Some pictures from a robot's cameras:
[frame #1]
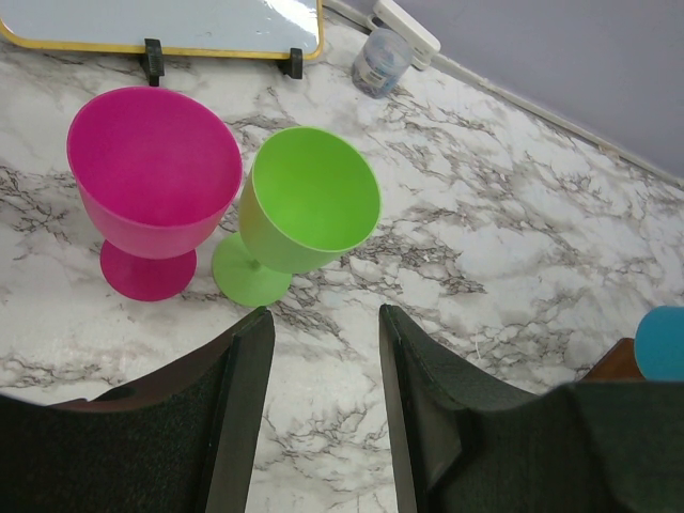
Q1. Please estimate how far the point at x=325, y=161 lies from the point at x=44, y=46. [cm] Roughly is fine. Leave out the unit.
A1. 27

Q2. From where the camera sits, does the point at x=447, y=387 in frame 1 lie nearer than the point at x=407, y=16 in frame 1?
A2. yes

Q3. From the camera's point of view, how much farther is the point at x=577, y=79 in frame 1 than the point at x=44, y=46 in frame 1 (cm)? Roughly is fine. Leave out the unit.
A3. 31

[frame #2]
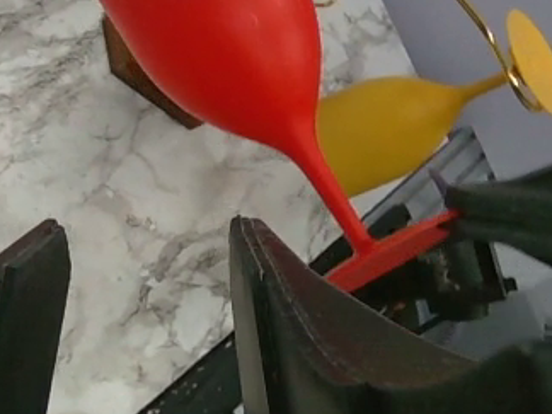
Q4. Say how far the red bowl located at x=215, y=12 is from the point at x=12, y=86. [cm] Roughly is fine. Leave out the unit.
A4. 28

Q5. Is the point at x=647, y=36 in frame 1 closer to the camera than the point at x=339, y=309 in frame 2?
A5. no

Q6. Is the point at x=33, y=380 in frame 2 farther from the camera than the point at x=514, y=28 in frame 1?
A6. no

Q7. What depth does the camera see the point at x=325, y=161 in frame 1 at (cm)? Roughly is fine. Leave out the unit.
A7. 28

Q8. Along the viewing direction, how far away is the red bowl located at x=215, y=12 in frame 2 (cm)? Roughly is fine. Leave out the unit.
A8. 24

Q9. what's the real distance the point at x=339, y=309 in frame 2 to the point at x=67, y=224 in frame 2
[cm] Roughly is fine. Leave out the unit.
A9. 42

